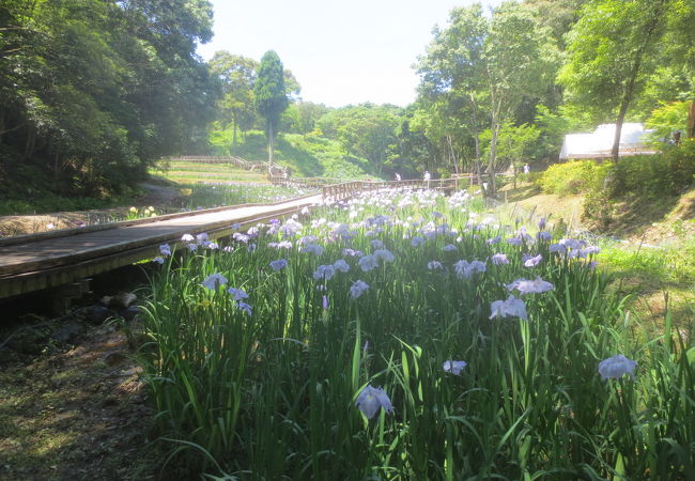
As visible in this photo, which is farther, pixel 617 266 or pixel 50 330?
pixel 617 266

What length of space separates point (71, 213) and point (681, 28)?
15.1m

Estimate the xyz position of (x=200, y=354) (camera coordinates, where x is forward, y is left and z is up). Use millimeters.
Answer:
(2115, 764, -592)

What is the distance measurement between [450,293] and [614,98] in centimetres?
1235

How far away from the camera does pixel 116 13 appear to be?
624 inches

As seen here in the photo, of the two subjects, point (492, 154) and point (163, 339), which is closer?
point (163, 339)

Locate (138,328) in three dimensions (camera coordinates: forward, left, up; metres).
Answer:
(3.60, 1.85, -0.78)

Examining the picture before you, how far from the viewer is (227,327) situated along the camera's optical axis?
196 centimetres

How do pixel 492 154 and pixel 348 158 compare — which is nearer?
pixel 492 154

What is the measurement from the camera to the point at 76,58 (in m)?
9.80

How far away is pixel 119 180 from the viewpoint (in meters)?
15.6

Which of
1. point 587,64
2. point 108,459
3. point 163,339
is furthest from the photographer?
point 587,64

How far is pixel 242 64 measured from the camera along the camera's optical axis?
151ft

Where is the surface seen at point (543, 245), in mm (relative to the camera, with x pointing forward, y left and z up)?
(3295, -1588, -39)

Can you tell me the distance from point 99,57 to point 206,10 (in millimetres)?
14951

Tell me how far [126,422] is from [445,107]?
1966cm

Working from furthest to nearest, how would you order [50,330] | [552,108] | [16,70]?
1. [552,108]
2. [16,70]
3. [50,330]

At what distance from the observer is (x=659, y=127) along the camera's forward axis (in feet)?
50.8

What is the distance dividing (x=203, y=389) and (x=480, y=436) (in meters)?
1.21

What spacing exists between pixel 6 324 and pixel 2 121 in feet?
37.4

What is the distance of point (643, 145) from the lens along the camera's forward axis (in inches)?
796

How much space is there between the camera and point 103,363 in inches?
113

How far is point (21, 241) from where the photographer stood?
15.2ft
